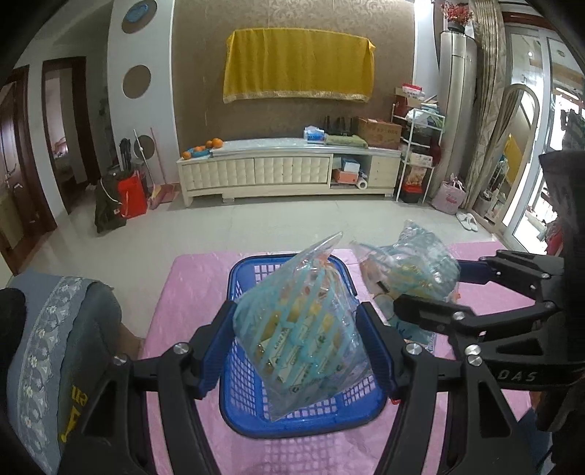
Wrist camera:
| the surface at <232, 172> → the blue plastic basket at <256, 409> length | 1.459 m |
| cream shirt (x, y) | cream shirt not visible |
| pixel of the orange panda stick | can't see any orange panda stick |
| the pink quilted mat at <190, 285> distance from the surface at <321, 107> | 1.649 m |
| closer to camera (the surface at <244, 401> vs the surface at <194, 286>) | the surface at <244, 401> |
